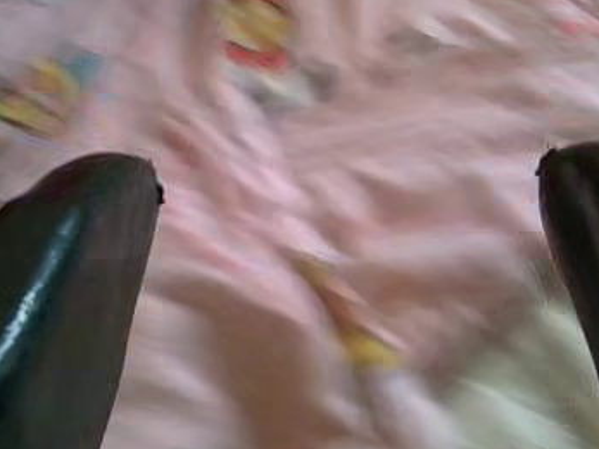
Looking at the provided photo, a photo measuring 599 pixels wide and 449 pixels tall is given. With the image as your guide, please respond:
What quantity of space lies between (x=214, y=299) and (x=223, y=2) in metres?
0.370

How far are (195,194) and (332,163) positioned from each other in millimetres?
101

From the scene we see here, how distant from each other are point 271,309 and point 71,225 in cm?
21.9

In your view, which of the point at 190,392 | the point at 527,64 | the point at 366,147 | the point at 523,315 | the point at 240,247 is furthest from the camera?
the point at 527,64

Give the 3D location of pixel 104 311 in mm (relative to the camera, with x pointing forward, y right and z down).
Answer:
(81, -23, 10)

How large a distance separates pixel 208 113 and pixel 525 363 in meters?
0.228

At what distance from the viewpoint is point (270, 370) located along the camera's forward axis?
0.281 m

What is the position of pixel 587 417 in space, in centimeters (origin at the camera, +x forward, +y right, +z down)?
(33.8, 14.0, 9.3)

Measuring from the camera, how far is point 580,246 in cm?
8.9

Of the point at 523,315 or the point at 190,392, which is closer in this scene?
the point at 190,392

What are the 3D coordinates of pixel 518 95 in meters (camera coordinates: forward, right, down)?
(0.462, 0.149, -0.088)

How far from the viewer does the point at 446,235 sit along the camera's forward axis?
37.0 centimetres

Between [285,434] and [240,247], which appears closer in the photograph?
[285,434]

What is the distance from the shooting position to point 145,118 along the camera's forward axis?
1.465 feet

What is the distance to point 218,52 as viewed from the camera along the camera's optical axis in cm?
52.4

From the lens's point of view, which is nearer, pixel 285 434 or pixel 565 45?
pixel 285 434

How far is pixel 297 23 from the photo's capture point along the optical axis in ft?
1.879

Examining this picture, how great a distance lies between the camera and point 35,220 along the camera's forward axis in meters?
0.074

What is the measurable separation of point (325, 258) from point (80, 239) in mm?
271

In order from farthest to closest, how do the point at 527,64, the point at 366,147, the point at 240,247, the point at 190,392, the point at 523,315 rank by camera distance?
the point at 527,64
the point at 366,147
the point at 523,315
the point at 240,247
the point at 190,392

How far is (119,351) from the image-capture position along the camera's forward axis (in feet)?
0.304

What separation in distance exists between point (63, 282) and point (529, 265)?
0.327 m

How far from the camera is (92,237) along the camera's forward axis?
2.95 inches
